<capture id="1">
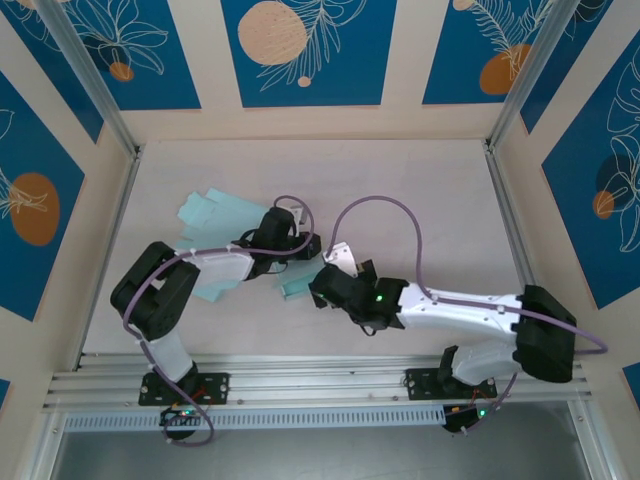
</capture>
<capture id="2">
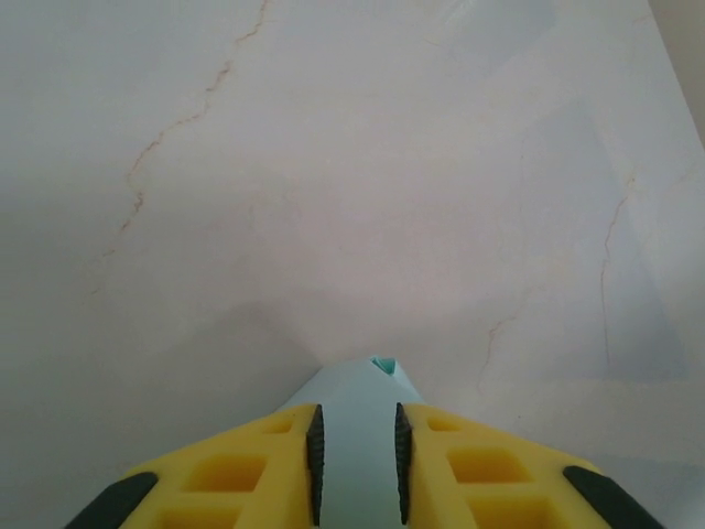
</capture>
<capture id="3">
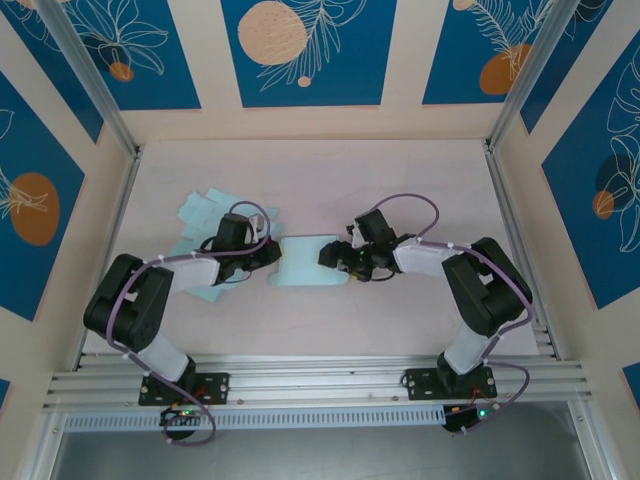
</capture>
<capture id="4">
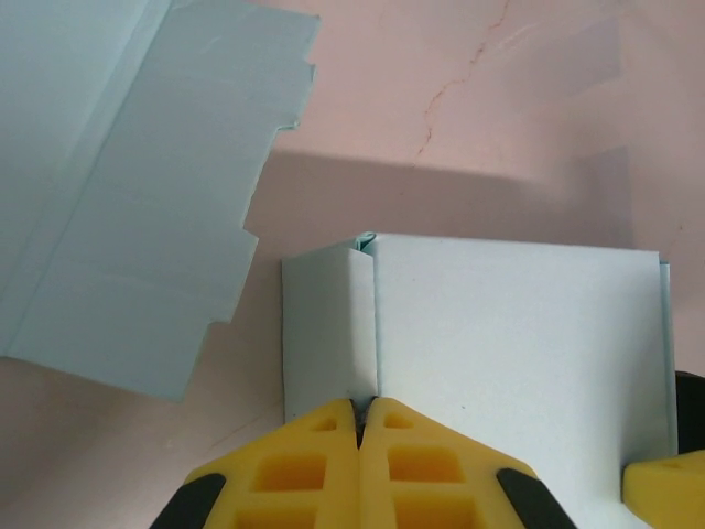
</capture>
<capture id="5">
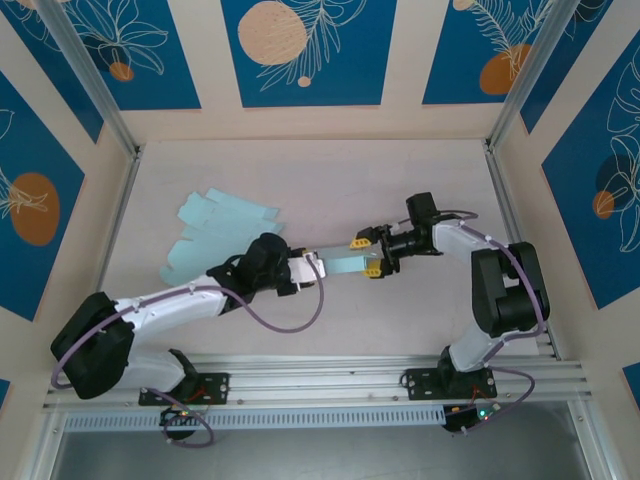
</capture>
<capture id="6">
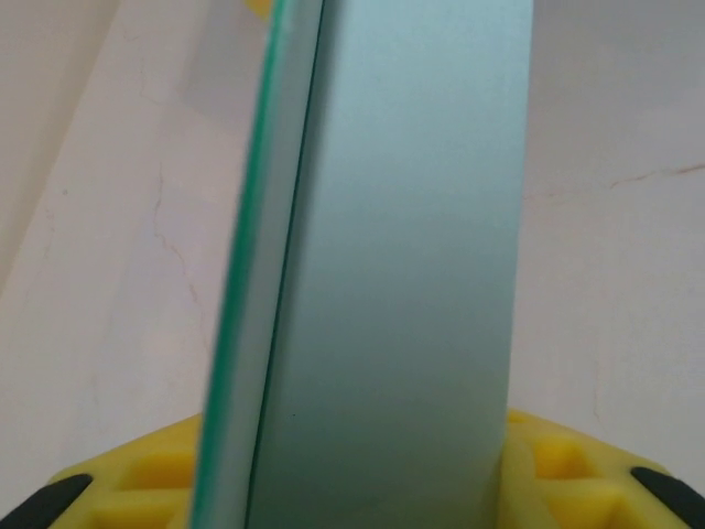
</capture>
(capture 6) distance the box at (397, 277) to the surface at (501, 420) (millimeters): 27
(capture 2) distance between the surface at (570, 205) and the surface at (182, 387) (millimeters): 254
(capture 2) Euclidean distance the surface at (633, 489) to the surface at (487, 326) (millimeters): 140
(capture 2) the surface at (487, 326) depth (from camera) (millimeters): 210
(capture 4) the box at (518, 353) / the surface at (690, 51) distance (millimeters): 512
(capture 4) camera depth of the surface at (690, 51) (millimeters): 450
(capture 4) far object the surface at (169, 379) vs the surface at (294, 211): surface at (294, 211)
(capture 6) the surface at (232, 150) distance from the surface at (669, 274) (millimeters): 283
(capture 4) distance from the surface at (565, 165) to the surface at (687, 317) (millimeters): 255
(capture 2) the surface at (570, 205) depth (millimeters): 279
